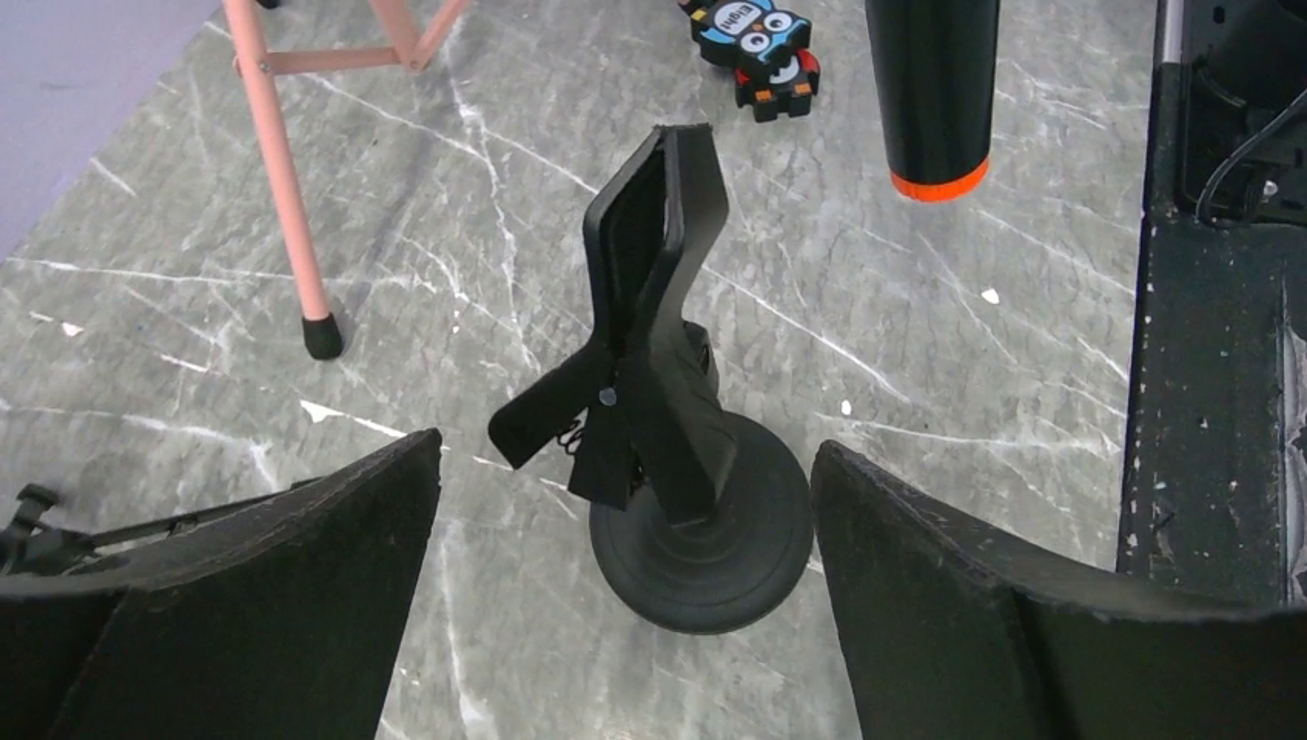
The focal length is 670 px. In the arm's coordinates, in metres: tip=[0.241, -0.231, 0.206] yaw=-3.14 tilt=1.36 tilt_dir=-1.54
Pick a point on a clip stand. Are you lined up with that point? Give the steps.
Clip stand: pixel (692, 477)
Going straight down, the gripper lands at: (624, 452)
Error right in the picture ≈ 0.015 m
Error up in the picture ≈ -0.009 m
Picture right, in the arm's axes = (cos(yaw), sin(yaw)) = (cos(-3.14), sin(-3.14)) = (-1.000, -0.002)
Picture up, in the arm's axes = (-sin(yaw), cos(yaw)) = (0.002, -1.000)
Move = error right × picture right + error up × picture up = 0.015 × (-1.000, -0.002) + (-0.009) × (0.002, -1.000) = (-0.015, 0.009) m
New position = tip + move = (0.241, -0.231) + (-0.015, 0.009) = (0.226, -0.222) m
Distance to move = √((-0.015)² + 0.009²) = 0.017 m
Lined up (within 0.02 m)? 0.017 < 0.02, so yes
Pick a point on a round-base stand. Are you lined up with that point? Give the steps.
Round-base stand: pixel (700, 577)
Going straight down, the gripper lands at: (624, 452)
Error right in the picture ≈ 0.004 m
Error up in the picture ≈ 0.005 m (measured parallel to the ground, though from here the point appears below the landing spot)
Picture right, in the arm's axes = (cos(yaw), sin(yaw)) = (cos(-3.14), sin(-3.14)) = (-1.000, -0.002)
Picture up, in the arm's axes = (-sin(yaw), cos(yaw)) = (0.002, -1.000)
Move = error right × picture right + error up × picture up = 0.004 × (-1.000, -0.002) + 0.005 × (0.002, -1.000) = (-0.004, -0.005) m
New position = tip + move = (0.241, -0.231) + (-0.004, -0.005) = (0.237, -0.236) m
Distance to move = √((-0.004)² + (-0.005)²) = 0.006 m
Lined up (within 0.02 m)? 0.006 < 0.02, so yes
